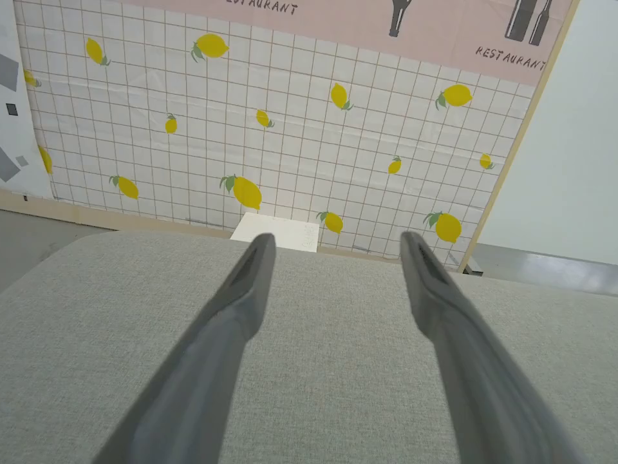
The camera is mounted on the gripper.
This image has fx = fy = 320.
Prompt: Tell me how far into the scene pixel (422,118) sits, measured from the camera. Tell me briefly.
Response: The z-distance from the camera to pixel (422,118) is 76.8 centimeters.

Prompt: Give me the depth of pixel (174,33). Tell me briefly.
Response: Pixel (174,33) lies at roughly 71.2 centimeters from the camera.

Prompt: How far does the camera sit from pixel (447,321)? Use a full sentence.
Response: In this image, the depth of pixel (447,321) is roughly 7.5 centimeters.

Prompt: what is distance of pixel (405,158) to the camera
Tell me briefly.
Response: The z-distance from the camera to pixel (405,158) is 82.0 centimeters.

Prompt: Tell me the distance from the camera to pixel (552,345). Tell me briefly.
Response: The image puts pixel (552,345) at a depth of 31.0 centimeters.

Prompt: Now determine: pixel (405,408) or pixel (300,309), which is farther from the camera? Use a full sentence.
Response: Between pixel (405,408) and pixel (300,309), the object deeper in the scene is pixel (300,309).

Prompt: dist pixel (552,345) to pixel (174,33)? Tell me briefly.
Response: The estimated distance from pixel (174,33) to pixel (552,345) is 90.1 centimeters.

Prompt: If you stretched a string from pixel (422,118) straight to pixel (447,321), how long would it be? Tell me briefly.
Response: Between pixel (422,118) and pixel (447,321), the distance is 80.0 centimeters.

